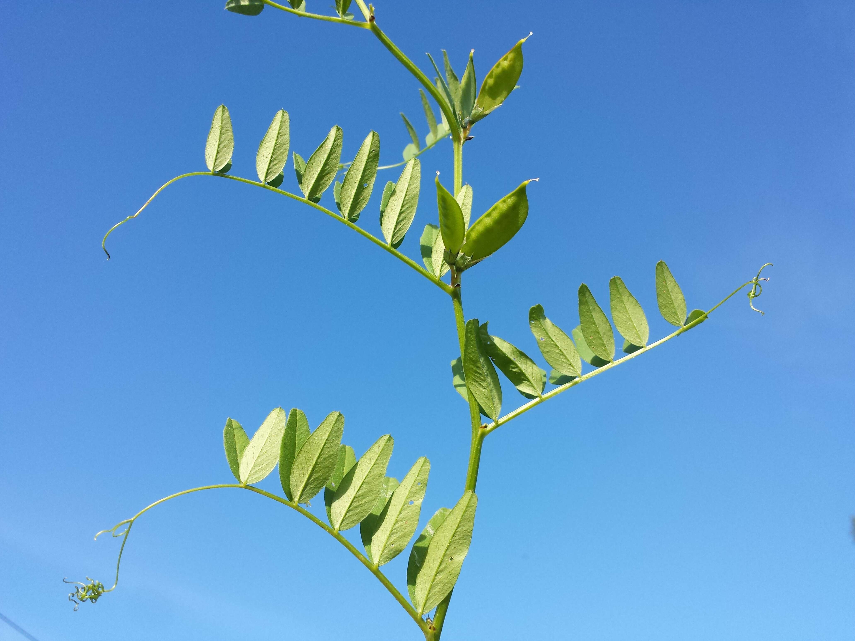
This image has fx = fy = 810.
Need to know how much deeper point (270, 159) is than point (326, 464). -> 26 millimeters
How far is the green leaflet at pixel (445, 555) from where the picture was taken? -> 144 millimeters
In three-dimensional space, how far apart are the green leaflet at pixel (445, 555) and point (338, 505)? -> 24 millimeters
How much distance separates the camera from point (338, 505)? -> 154 millimeters
